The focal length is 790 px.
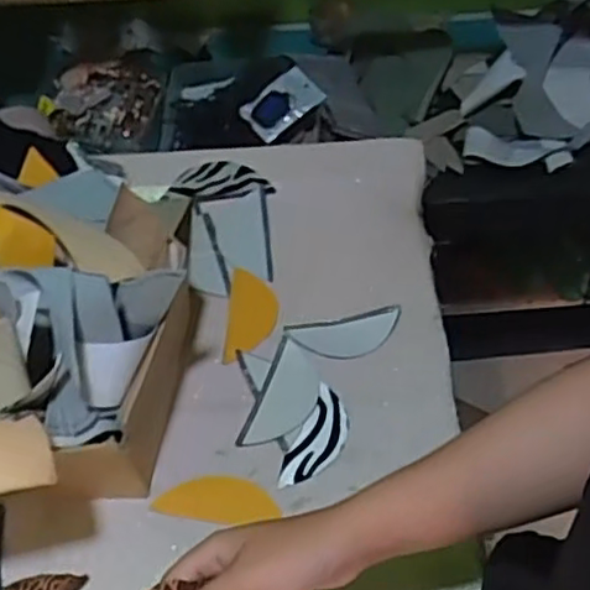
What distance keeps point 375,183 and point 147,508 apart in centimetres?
40.2

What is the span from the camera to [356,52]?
1.092 metres

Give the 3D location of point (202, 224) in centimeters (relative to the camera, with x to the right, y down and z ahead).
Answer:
(-9.3, -7.0, 80.3)

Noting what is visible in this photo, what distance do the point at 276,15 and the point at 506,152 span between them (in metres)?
0.432

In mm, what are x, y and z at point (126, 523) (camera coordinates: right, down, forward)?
(-130, 178, 612)

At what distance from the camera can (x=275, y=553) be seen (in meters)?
0.440

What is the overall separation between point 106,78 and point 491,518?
845mm

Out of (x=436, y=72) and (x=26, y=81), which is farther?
(x=26, y=81)

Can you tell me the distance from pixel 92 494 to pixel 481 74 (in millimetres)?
751

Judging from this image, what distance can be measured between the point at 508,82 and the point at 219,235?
46.8cm

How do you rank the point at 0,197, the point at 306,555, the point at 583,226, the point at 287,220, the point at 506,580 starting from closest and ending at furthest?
the point at 306,555 < the point at 506,580 < the point at 0,197 < the point at 287,220 < the point at 583,226

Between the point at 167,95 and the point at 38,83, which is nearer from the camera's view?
the point at 167,95

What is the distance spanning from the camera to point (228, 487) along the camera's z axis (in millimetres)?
629

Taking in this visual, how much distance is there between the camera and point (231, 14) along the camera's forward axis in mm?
1212

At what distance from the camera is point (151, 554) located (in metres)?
0.597

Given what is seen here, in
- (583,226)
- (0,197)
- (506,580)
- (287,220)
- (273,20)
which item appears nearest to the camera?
(506,580)

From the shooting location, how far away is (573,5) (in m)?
1.047

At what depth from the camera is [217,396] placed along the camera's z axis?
0.684 meters

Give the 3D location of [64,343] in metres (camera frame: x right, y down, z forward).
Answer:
(-0.152, 0.032, 0.532)

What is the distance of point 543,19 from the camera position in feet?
3.364

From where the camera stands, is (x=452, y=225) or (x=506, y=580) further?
(x=452, y=225)

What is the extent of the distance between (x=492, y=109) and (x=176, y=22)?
510mm

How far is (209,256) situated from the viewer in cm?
78.1
